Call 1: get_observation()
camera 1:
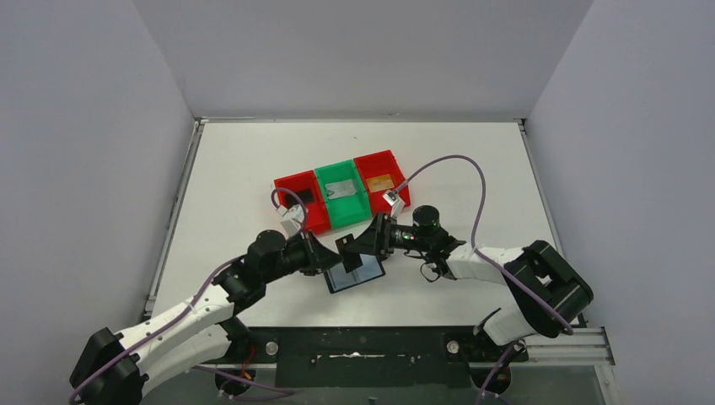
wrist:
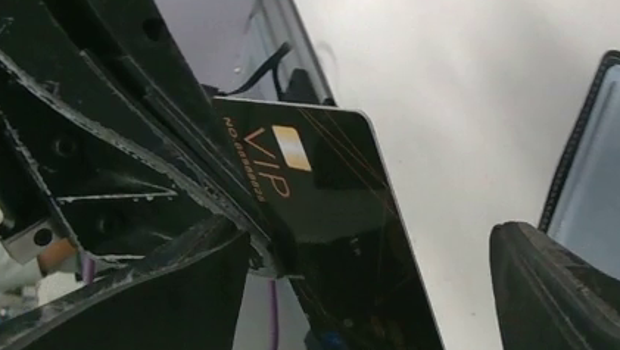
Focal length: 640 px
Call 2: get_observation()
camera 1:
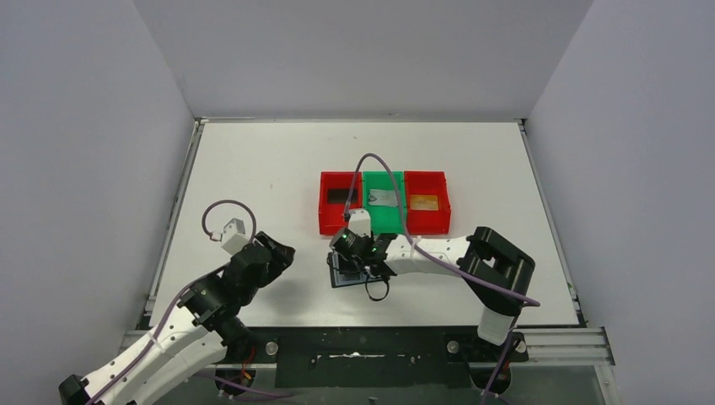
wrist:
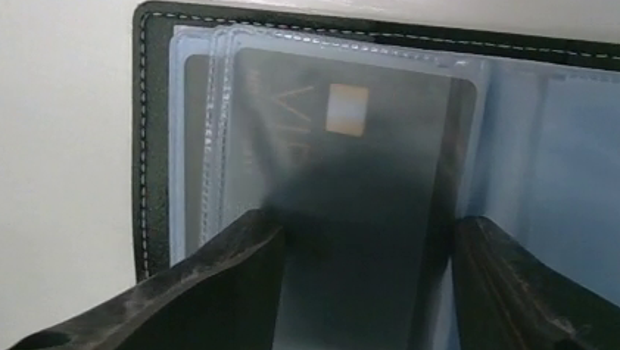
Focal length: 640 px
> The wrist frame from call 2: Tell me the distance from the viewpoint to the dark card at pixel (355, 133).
14.4 cm
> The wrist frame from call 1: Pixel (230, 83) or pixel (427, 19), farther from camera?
Pixel (230, 83)
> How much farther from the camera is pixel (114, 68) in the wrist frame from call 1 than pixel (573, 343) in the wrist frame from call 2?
12.2 cm
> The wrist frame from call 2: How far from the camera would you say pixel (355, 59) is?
14.0 cm
